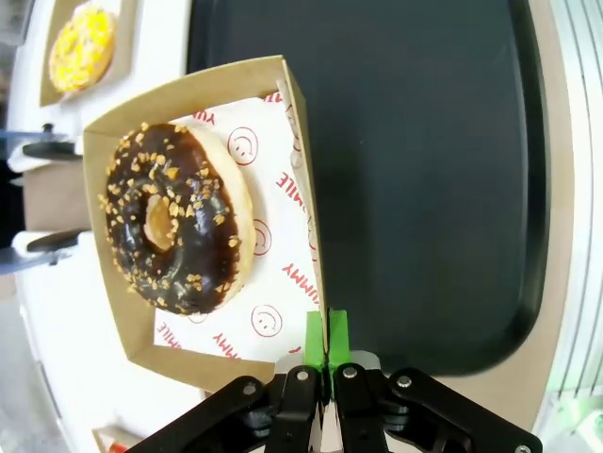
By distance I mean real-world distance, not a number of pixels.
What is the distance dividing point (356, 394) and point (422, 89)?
0.209 meters

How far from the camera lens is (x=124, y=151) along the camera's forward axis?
0.158 m

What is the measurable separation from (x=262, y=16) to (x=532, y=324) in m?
0.321

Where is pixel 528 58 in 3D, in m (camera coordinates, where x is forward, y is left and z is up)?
(0.188, -0.162, 0.136)

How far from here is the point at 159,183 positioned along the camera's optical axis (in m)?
0.149

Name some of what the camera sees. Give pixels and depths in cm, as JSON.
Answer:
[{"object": "black tray", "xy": [424, 170], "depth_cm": 22.5}]

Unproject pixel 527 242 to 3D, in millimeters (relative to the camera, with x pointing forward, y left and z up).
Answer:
(213, -159, 2)

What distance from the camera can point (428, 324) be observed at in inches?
9.42

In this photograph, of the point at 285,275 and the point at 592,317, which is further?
the point at 592,317

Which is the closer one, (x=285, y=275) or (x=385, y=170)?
(x=285, y=275)

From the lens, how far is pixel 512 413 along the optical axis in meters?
0.233

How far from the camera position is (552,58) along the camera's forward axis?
0.185m

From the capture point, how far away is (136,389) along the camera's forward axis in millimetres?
321

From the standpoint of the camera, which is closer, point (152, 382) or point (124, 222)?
point (124, 222)

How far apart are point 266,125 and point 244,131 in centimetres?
1.2

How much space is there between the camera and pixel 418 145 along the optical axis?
22.3 cm

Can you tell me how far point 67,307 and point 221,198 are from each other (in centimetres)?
32.7

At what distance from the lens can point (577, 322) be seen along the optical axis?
0.337 metres
